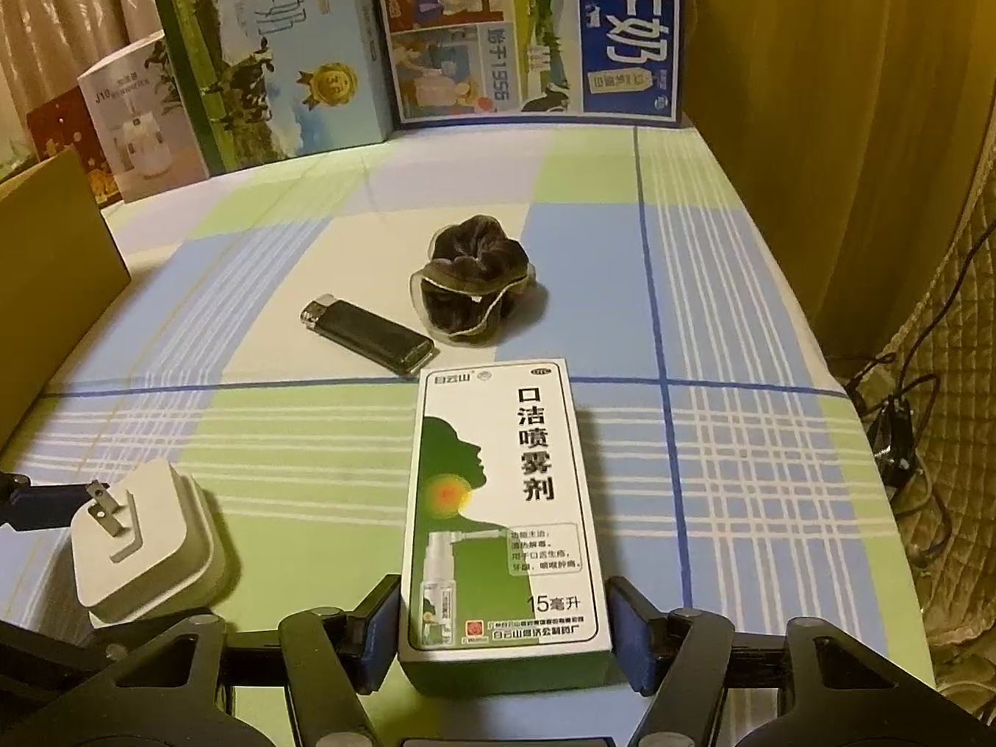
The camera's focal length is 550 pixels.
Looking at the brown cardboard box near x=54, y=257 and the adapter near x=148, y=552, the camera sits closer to the adapter.
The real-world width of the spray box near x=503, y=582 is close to 48 millimetres.
